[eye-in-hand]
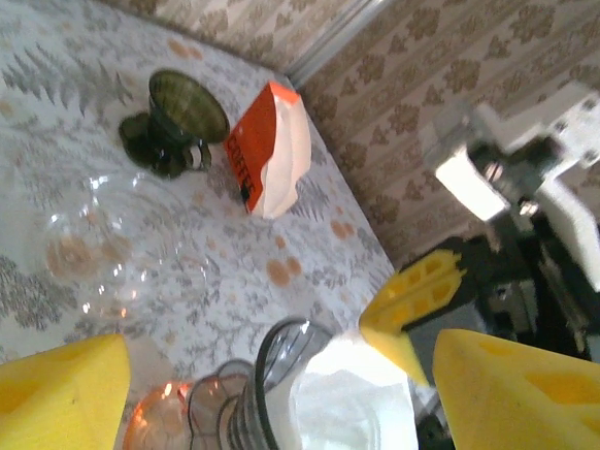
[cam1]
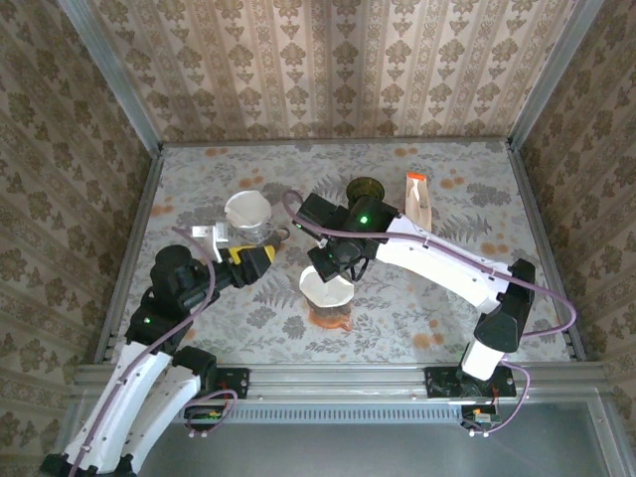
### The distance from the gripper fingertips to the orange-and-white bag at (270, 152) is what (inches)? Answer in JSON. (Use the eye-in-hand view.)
{"value_in": 17.1}

